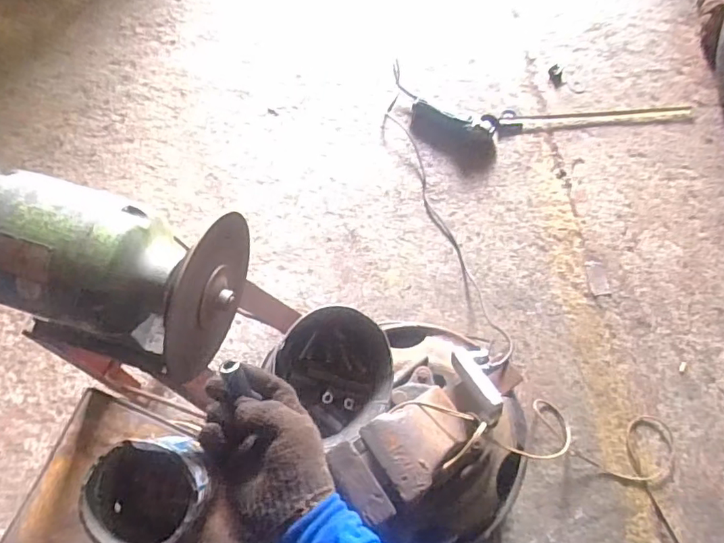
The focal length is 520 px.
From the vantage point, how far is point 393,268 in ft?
5.093

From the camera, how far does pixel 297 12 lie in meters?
1.981

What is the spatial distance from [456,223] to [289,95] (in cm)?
73.1

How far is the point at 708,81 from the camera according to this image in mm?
1867

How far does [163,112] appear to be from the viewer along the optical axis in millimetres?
1759

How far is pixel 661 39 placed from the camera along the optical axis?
6.350ft

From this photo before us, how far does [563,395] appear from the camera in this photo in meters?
1.444

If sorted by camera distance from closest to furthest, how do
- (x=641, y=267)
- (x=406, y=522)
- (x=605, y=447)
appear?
(x=406, y=522), (x=605, y=447), (x=641, y=267)

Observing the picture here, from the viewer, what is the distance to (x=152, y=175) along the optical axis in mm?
1668

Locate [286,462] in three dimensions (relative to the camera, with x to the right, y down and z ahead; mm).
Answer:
(-67, 171, 465)

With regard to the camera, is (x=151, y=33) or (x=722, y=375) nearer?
(x=722, y=375)

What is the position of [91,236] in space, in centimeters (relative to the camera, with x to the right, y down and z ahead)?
(-28.4, -3.7, 54.7)

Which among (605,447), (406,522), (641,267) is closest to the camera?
(406,522)

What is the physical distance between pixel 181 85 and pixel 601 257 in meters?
1.500

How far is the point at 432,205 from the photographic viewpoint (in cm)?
163.1

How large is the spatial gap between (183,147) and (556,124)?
1.257 metres

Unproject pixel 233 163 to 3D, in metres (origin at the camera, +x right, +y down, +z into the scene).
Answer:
(-0.418, -0.350, 1.691)

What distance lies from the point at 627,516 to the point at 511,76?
144.7 cm

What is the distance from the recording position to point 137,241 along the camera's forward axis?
576 mm

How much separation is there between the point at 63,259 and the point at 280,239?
3.492ft

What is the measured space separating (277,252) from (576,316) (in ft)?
2.987

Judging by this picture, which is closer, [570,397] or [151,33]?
[570,397]
